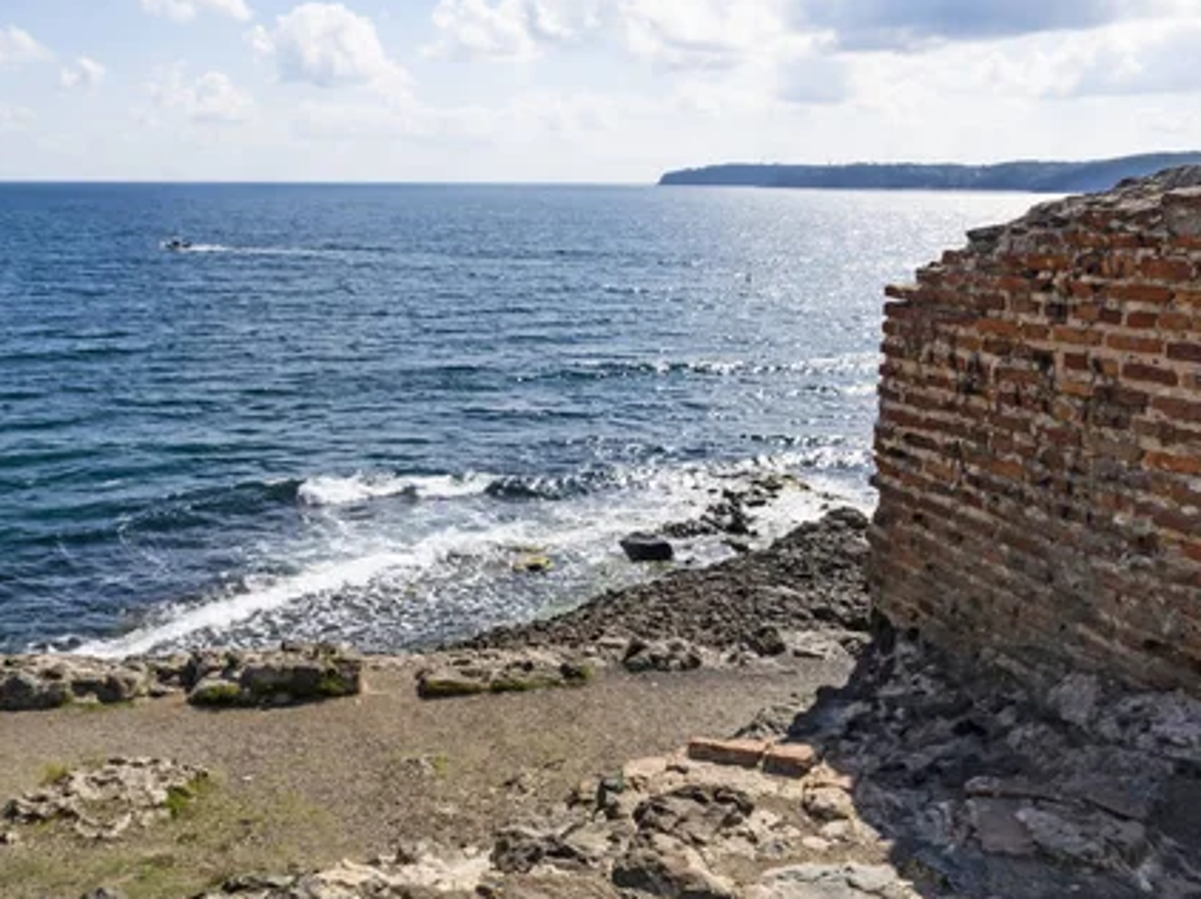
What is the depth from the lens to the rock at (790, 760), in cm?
750.0
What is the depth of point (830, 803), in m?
6.91
